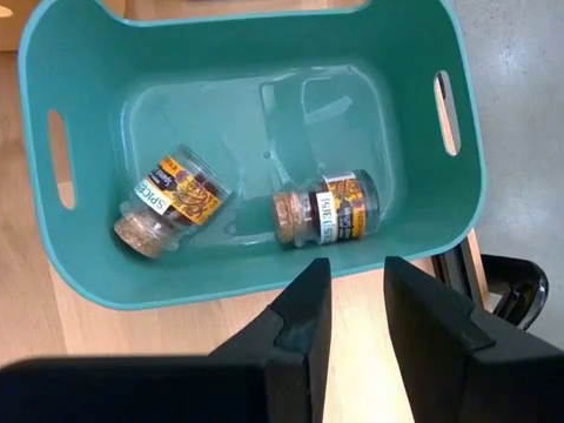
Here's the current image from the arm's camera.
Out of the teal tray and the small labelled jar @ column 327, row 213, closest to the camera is the small labelled jar.
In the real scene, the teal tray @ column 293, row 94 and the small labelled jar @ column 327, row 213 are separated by 0.096 m, point to point.
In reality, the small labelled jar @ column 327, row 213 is 0.039 m wide.
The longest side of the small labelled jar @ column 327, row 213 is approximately 0.060 m.
